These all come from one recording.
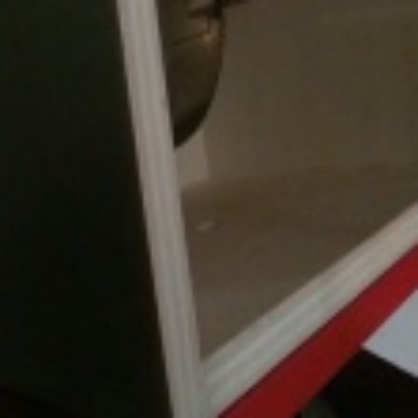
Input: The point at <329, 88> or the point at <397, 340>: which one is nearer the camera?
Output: The point at <329, 88>.
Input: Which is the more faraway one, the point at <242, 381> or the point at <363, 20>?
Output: The point at <363, 20>.
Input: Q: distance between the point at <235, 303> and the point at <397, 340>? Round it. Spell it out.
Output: Twenty-three centimetres.
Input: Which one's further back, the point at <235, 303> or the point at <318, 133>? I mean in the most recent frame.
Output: The point at <318, 133>.
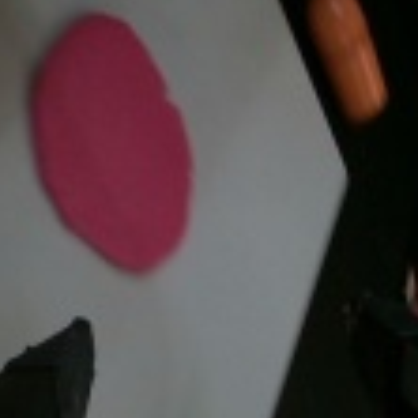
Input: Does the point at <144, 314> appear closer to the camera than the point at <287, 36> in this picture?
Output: Yes.
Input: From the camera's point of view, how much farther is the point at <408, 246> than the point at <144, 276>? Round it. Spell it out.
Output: Twenty-two centimetres.
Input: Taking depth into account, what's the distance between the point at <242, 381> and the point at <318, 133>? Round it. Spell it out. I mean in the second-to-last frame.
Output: Eight centimetres.
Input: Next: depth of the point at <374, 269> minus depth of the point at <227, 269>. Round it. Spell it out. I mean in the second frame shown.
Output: Twelve centimetres.
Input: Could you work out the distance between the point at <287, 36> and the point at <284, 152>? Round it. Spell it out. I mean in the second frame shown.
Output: Six centimetres.
